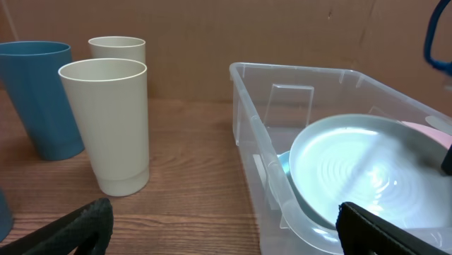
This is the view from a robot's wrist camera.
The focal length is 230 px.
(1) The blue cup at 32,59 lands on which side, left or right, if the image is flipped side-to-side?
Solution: right
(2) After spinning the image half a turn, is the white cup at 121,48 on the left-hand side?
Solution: no
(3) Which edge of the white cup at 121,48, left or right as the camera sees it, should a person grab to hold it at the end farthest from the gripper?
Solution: left
